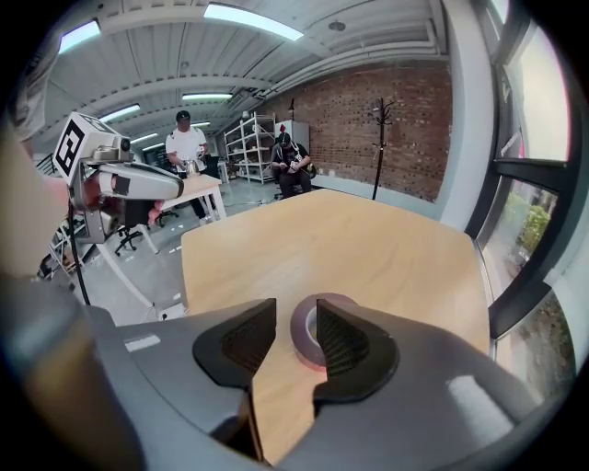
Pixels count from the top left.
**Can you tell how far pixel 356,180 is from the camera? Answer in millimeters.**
2486 mm

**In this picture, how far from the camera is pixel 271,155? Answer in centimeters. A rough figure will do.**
225 cm

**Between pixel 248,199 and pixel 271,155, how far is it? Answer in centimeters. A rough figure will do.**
108 cm

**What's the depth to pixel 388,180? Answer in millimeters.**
2029 mm

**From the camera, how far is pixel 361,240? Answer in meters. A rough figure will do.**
0.27 m

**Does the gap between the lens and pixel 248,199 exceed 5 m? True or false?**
false

